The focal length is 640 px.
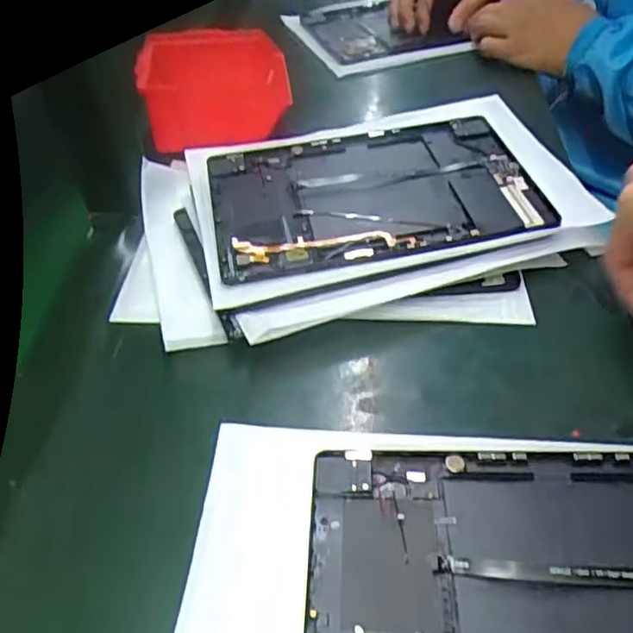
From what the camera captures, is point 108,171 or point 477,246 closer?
point 477,246

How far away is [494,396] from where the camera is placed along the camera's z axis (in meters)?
0.380

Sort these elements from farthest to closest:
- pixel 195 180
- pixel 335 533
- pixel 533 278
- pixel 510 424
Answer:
pixel 195 180, pixel 533 278, pixel 510 424, pixel 335 533

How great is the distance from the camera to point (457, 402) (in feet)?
1.228

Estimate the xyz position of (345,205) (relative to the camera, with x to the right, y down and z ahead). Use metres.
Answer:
(0.021, -0.082, 0.472)

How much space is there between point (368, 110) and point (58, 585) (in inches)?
20.34

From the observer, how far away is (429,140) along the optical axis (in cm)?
52.8

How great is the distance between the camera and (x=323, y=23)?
2.526 ft

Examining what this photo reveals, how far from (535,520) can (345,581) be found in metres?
0.100

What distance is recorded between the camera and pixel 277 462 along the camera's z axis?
0.342 meters

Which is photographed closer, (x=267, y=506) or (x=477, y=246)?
(x=267, y=506)

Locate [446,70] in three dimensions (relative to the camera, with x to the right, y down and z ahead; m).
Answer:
(0.147, -0.279, 0.723)

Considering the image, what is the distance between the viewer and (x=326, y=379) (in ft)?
1.295

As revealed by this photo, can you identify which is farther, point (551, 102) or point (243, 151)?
point (551, 102)

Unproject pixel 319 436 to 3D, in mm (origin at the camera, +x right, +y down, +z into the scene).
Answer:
(2, 67, 354)

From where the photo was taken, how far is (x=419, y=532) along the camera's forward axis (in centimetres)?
31.4

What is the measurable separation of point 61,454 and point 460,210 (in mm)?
307

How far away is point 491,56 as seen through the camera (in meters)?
0.699

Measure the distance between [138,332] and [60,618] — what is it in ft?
0.590

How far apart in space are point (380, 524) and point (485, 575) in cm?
5.4

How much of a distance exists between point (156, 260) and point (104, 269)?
48mm

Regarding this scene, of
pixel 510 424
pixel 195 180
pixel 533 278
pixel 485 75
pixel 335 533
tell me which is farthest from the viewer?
pixel 485 75

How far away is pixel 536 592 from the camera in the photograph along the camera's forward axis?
0.950ft
